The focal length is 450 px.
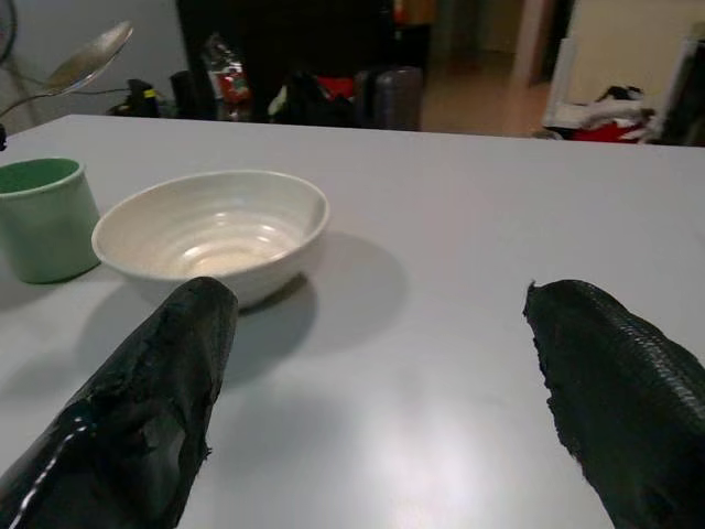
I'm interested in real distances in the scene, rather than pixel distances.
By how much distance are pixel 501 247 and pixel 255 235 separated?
0.675ft

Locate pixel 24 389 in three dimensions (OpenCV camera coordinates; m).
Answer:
(-0.200, 0.079, 0.274)

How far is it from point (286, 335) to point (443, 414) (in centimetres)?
11.5

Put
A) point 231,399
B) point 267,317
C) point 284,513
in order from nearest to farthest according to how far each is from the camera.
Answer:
point 284,513 < point 231,399 < point 267,317

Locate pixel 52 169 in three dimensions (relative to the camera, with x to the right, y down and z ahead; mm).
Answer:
(-253, -78, 379)

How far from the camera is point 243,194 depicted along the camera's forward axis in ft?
1.203

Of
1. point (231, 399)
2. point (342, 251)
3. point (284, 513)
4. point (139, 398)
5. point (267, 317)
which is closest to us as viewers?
point (139, 398)

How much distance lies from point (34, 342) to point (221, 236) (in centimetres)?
14.7

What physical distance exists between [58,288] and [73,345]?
0.081 meters

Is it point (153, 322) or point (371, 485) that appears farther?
point (371, 485)

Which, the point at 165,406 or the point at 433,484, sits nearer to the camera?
the point at 165,406

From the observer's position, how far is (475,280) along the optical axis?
0.342 m

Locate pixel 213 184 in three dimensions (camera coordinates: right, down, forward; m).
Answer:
(-0.113, -0.062, 0.368)

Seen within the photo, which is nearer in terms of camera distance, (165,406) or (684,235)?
(165,406)

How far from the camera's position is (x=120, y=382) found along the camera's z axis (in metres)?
0.062

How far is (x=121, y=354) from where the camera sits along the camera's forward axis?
0.067 m

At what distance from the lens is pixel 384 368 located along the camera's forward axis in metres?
0.273

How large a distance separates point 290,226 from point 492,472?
21.9 cm

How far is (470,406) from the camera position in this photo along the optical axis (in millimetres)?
246

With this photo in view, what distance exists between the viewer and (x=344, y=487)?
213 mm

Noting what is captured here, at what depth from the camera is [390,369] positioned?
0.892ft

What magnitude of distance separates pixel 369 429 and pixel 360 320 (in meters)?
0.086

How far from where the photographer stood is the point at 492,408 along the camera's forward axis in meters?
0.244
